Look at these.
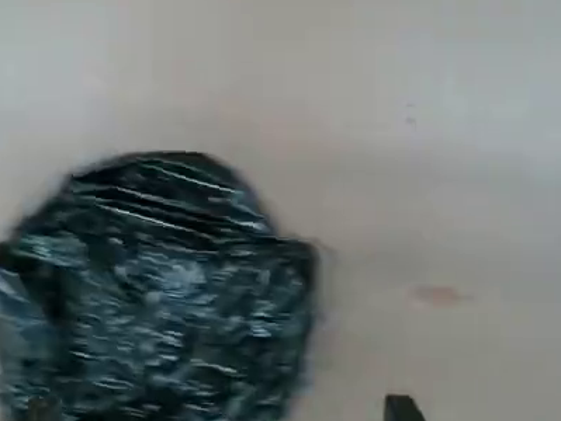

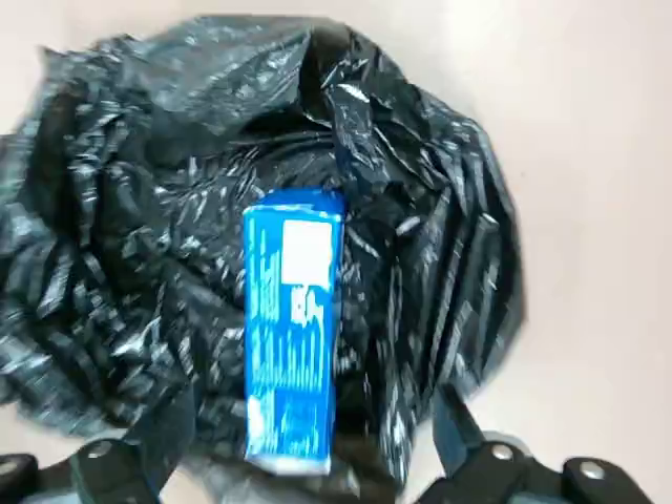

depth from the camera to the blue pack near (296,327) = 24.2 cm
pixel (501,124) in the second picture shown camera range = 25.5 cm
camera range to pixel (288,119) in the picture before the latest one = 54.9 cm
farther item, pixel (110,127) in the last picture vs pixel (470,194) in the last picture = pixel (110,127) in the last picture
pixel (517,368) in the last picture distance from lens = 29.7 cm
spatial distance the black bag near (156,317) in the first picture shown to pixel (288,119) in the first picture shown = 24.3 cm
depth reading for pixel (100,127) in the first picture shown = 52.7 cm
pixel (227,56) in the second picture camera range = 22.7 cm
